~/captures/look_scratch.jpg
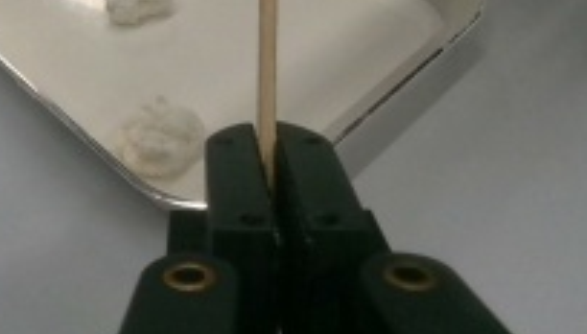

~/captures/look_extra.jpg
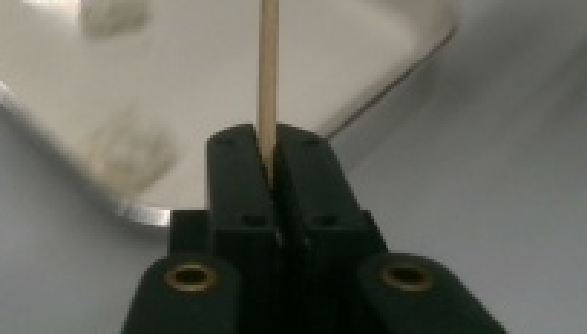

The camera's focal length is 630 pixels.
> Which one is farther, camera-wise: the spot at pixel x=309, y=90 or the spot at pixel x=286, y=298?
the spot at pixel x=309, y=90
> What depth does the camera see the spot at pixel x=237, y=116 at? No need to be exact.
about 199 mm
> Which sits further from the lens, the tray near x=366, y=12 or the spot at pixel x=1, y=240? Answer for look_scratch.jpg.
the tray near x=366, y=12
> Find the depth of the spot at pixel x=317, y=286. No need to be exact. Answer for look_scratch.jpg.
about 75 mm
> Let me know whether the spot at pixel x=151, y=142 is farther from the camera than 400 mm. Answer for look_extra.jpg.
no
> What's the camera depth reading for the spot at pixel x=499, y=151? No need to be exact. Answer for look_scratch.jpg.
about 204 mm
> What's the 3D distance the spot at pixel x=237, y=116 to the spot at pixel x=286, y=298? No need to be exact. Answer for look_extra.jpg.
about 122 mm
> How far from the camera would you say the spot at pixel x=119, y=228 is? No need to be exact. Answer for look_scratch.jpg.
about 168 mm
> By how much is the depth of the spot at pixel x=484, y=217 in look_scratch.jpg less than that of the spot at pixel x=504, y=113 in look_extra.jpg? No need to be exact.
37 mm
